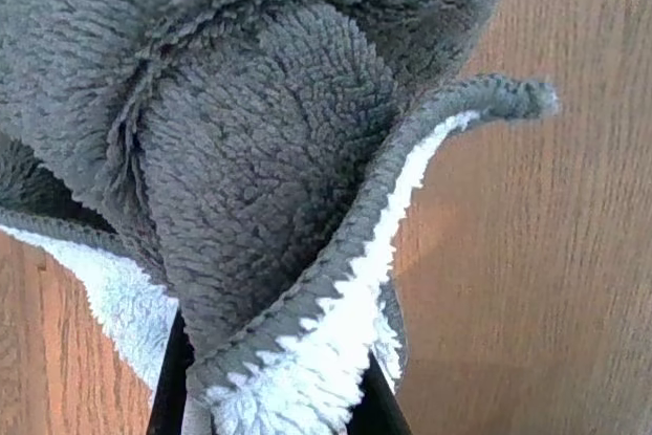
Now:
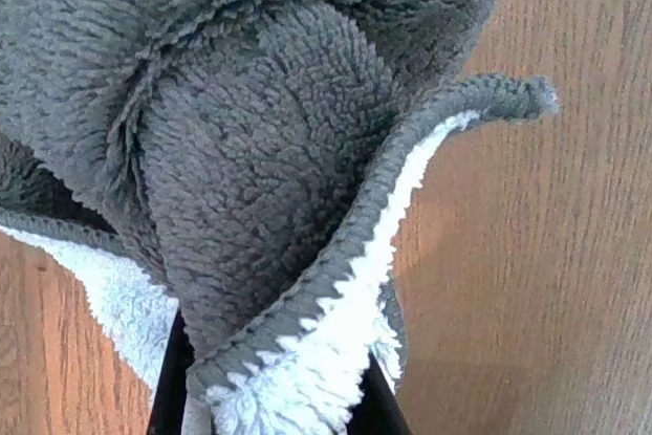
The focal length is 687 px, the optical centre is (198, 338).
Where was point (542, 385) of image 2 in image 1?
[542, 385]
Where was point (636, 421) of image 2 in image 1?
[637, 422]
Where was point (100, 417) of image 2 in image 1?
[99, 417]
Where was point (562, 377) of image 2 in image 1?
[562, 378]
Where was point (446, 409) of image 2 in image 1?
[446, 409]
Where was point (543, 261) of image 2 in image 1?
[544, 262]
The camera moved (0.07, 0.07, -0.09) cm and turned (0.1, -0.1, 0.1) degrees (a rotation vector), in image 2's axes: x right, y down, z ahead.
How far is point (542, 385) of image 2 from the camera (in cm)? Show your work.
Same point in image 1: (542, 385)
Lens distortion: small
With the camera's turn undone = (542, 385) rotated by (-0.1, 0.1, -0.1) degrees = (544, 386)
Disparity in x = 544 - 542 = 2 px, too small to triangulate
Depth ≈ 51.7 cm
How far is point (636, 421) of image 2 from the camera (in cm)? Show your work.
Same point in image 1: (637, 422)
Lens distortion: small
With the camera's turn undone = (637, 422) rotated by (-0.1, 0.1, -0.1) degrees = (639, 423)
Disparity in x = 639 - 636 = 3 px, too small to triangulate
Depth ≈ 52.9 cm
